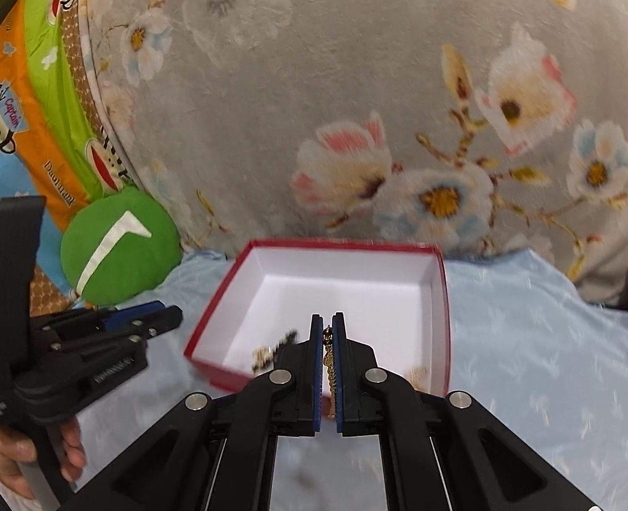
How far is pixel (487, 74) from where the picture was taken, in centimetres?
Estimated at 24.5 cm.
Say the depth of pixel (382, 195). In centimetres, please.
About 44.4 cm.
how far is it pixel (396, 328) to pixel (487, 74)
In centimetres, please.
approx 39.9 cm
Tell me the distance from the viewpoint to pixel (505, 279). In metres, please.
Roughly 0.404 m.
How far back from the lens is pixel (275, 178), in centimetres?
47.3 cm from the camera.
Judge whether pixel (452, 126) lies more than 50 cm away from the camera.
no
